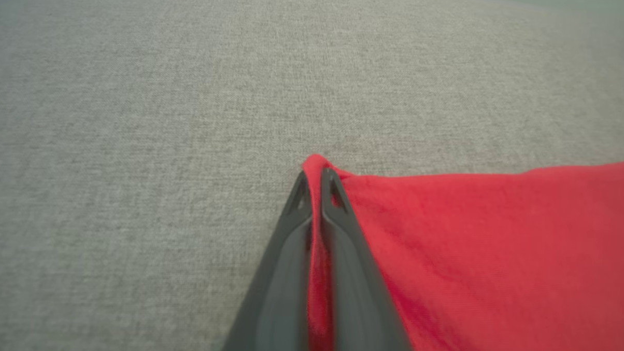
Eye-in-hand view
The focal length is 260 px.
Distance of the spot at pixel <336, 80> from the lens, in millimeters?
134 millimeters
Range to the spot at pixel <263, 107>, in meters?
0.121 meters
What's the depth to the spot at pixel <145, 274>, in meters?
0.082 meters
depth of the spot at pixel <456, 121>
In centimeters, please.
12.5 centimeters
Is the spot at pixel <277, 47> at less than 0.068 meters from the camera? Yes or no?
No
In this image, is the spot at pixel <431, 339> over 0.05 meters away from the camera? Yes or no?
Yes
